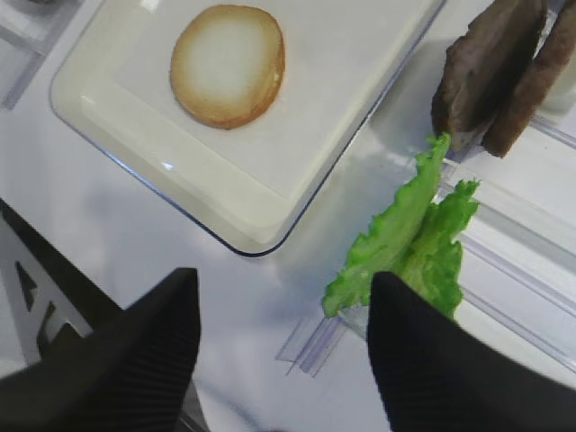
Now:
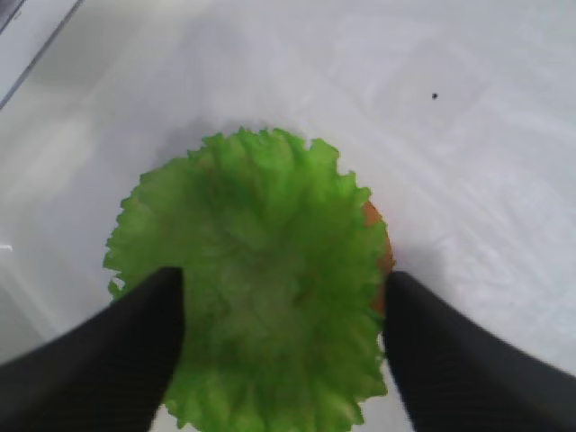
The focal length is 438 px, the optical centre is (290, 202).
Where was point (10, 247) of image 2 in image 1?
[92, 99]
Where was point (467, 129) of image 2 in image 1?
out of view
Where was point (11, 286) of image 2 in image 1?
[94, 119]
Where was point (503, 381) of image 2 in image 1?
on the gripper
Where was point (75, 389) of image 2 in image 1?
on the gripper
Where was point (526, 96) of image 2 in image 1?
out of view
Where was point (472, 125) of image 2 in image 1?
out of view
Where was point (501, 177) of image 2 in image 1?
out of view
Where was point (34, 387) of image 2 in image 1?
on the gripper
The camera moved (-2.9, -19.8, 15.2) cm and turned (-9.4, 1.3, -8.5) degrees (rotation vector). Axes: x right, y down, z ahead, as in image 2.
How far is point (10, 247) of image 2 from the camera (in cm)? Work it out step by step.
Same point in image 1: (92, 99)
Lens distortion: small
With the camera's turn undone = (92, 99) rotated by (9.4, -1.3, 8.5) degrees = (92, -14)
Disparity in y = -14 - 247 = -261 px
Pixels from centre = -14 - 202 = -216 px
Depth = (focal length × move down - pixels from centre × move ahead) / disparity = (438 × (-19.8) - (-216) × 15.2) / (-261) = (-8672.4 - (-3283.2)) / (-261) = -5389.2 / (-261) = 20.6 cm
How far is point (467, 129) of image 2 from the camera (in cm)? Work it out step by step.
Same point in image 1: out of view, so can't triangulate
Depth by eye ≈ 16.0 cm
